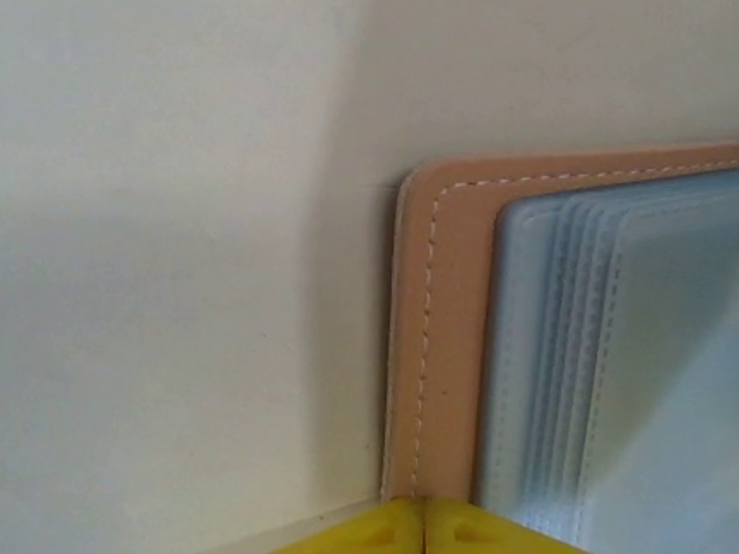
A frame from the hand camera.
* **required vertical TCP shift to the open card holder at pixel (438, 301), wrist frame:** up by 0.04 metres
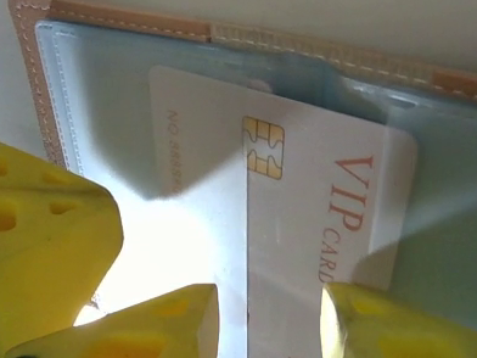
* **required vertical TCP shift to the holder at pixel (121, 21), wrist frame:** up by 0.05 metres
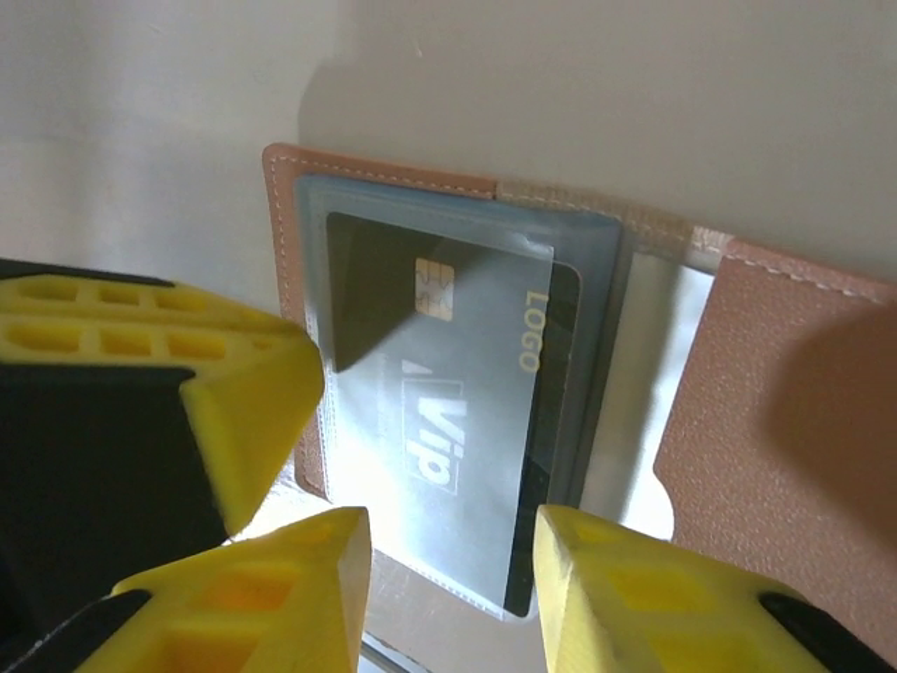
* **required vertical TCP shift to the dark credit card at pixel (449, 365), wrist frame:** up by 0.02 metres
